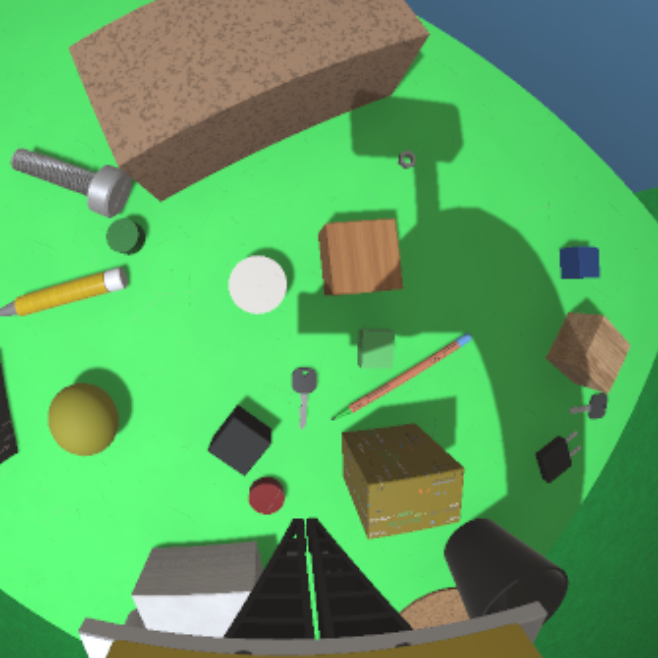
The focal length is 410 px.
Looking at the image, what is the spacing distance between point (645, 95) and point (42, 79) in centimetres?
67.5

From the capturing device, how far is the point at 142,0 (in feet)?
0.860

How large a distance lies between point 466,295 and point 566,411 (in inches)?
6.55

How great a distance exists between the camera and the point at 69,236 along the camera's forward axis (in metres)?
0.276

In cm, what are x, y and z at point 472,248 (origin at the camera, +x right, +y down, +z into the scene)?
(12.2, -6.6, 32.4)

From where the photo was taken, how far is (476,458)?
342 mm

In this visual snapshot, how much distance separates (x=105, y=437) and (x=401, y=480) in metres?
0.205

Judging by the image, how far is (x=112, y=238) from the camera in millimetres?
264

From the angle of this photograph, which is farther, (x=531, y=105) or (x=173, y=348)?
(x=531, y=105)

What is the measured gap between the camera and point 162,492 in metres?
0.304

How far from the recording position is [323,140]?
29.9 cm

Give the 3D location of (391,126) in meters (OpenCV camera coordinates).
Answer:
(0.055, -0.166, 0.306)

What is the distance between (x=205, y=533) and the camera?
0.313m

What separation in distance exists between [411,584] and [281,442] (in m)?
0.207

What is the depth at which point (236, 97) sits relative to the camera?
0.197 metres
